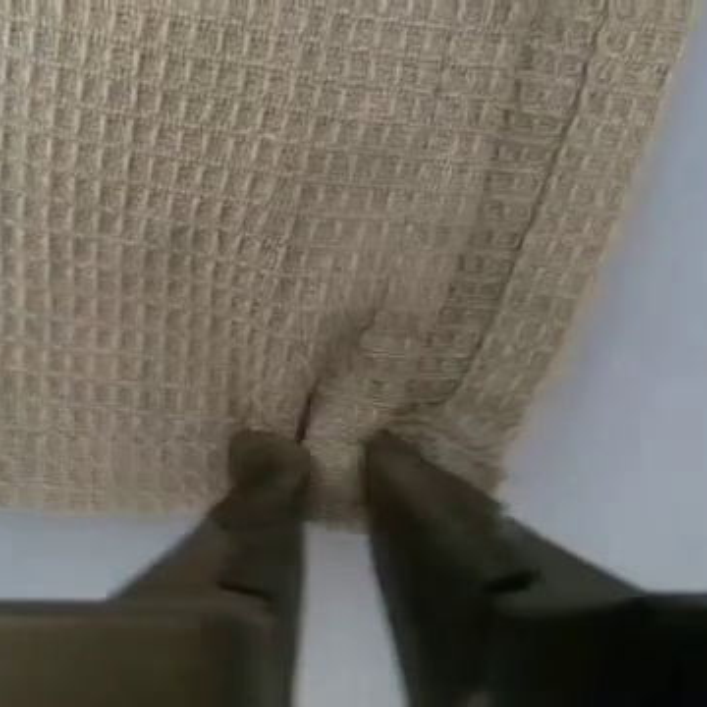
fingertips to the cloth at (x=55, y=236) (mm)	58
